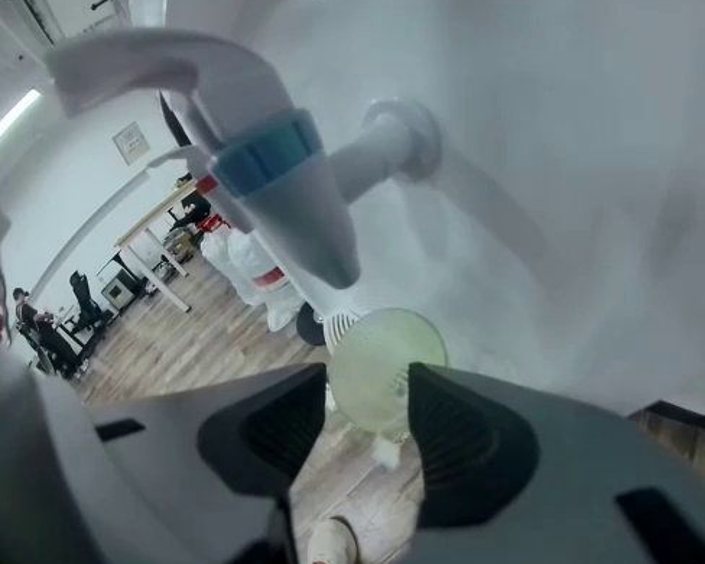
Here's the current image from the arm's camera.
**Question:** The spot at (192, 289) or the spot at (364, 450): which one is nearer the camera?
**Answer:** the spot at (364, 450)

**Question:** The spot at (168, 298) or the spot at (305, 336): which one is nearer the camera?
**Answer:** the spot at (305, 336)

**Question:** The spot at (175, 262) or the spot at (321, 360): which one is nearer the camera?
**Answer:** the spot at (321, 360)

**Question:** Estimate the distance from the camera to the spot at (178, 268). Measure in centimeters. No need to be exact. Don't use digits.
**Answer:** two hundred eighteen centimetres

